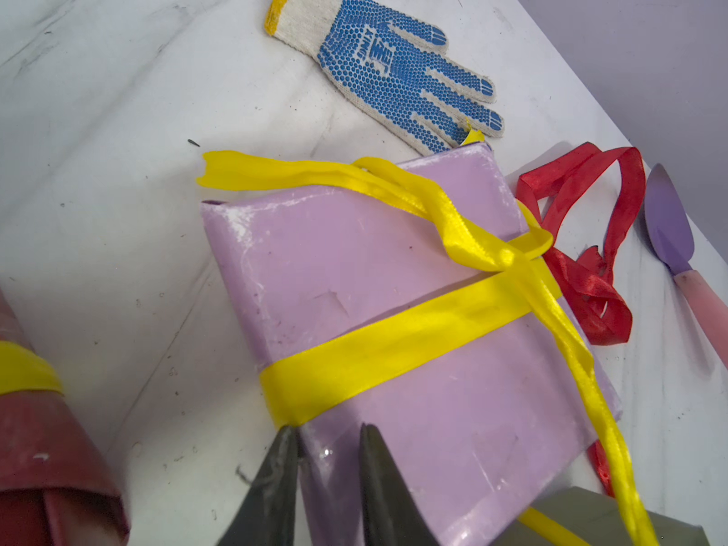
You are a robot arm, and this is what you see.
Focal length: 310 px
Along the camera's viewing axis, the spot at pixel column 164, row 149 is 6.8 inches out.
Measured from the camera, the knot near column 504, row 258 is 5.4 inches away.
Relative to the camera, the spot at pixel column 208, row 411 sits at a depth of 5.8 inches.
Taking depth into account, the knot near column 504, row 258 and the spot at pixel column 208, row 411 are 6.1 inches apart.
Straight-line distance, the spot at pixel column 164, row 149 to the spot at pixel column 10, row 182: 2.9 inches.
